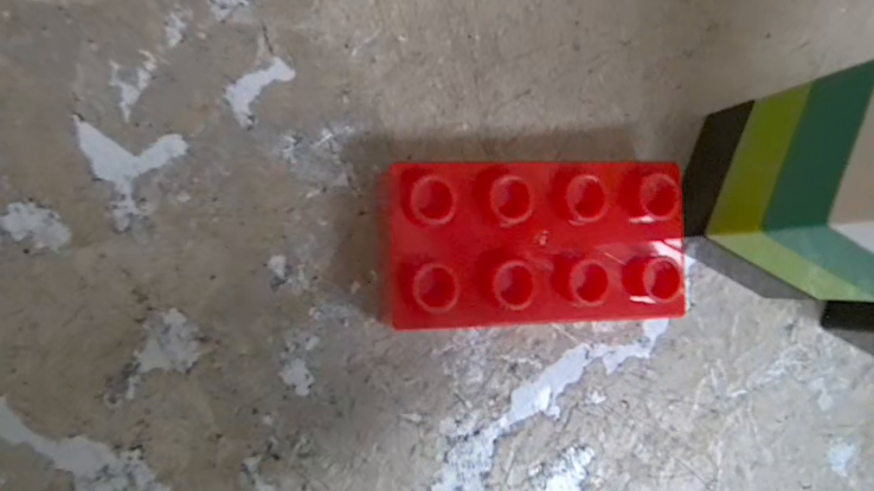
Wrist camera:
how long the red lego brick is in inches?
2.5
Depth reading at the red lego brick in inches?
6.5
